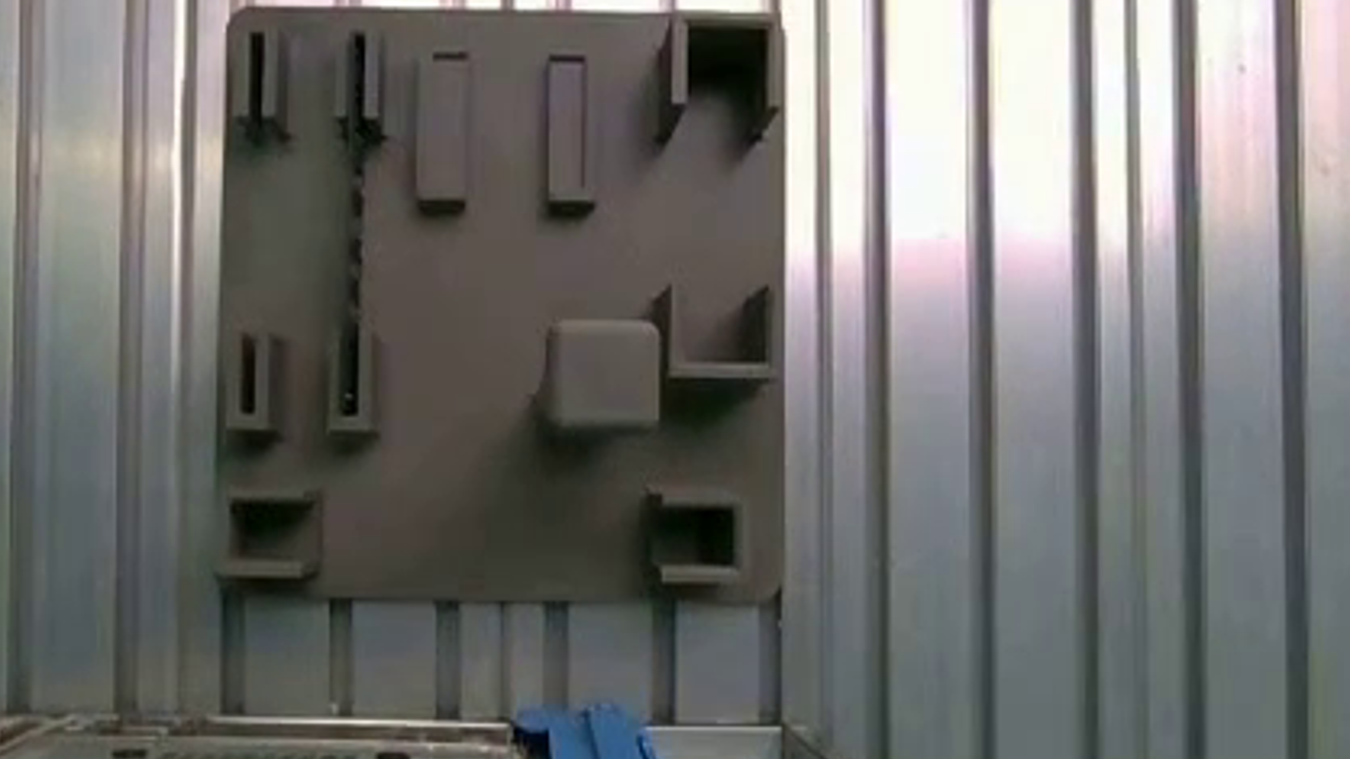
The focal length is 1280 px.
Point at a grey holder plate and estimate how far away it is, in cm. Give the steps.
Pixel: (505, 234)
Edges: (502, 14), (502, 599)
Apparent size = 599 - 14 = 585 px
True size ≈ 21.3 cm
Depth = focal length * true size / apparent size = 1280 * 21.3 / 585 = 46.6 cm
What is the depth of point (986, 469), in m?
0.476
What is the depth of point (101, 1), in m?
0.475
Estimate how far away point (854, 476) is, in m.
0.475
